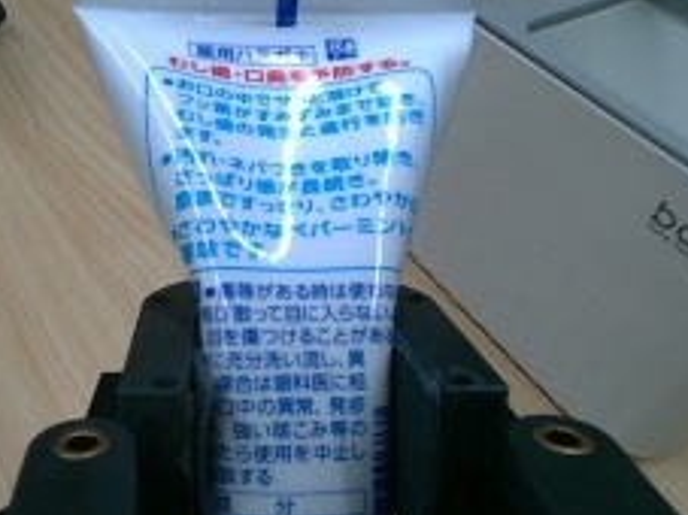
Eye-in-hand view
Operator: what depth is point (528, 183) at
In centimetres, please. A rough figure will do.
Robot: 22 centimeters
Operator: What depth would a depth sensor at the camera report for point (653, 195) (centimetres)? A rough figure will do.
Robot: 19 centimeters
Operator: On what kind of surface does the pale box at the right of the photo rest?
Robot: The pale box rests on a light wood-grain surface.
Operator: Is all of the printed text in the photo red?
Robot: No, most is blue.
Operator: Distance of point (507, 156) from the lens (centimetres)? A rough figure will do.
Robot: 22 centimeters
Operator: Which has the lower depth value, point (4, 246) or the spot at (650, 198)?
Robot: the spot at (650, 198)
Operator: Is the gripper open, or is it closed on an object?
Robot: Closed on a tube
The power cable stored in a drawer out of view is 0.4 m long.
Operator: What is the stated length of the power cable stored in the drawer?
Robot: 0.4 m
